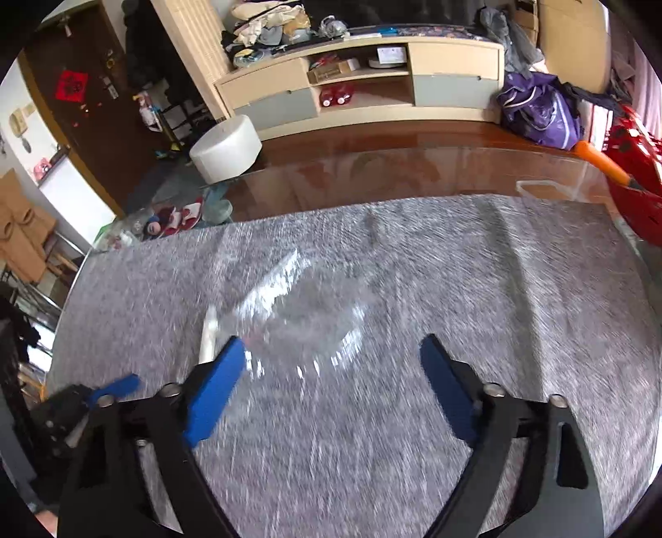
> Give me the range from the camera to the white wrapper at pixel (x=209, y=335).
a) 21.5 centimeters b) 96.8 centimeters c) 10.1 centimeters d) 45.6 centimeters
a
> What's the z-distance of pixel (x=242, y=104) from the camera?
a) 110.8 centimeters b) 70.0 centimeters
a
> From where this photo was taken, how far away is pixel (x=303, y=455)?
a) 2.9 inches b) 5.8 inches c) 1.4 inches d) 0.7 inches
b
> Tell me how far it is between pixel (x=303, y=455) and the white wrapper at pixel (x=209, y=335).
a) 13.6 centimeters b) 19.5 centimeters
a
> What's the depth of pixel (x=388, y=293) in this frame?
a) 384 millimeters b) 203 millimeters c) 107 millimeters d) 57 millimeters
b
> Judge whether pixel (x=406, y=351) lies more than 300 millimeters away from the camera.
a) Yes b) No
b
